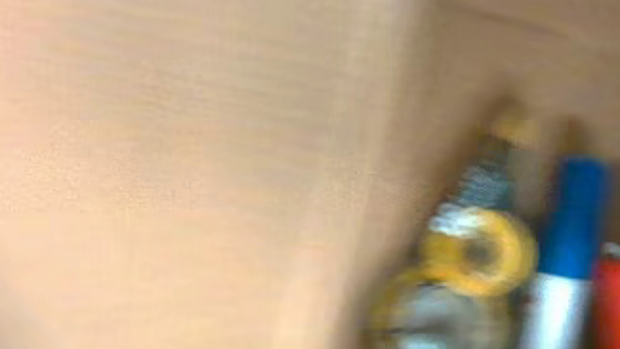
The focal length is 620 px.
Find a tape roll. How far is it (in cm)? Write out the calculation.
Location: (479, 246)
Opposite edges: (422, 252), (535, 252)
Apparent size = 535 - 422 = 113 px
Real size ≈ 3.7 cm
Depth = focal length * real size / apparent size = 620 * 3.7 / 113 = 20.3 cm
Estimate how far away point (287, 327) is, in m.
0.128
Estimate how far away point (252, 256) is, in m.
0.131
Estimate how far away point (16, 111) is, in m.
0.158
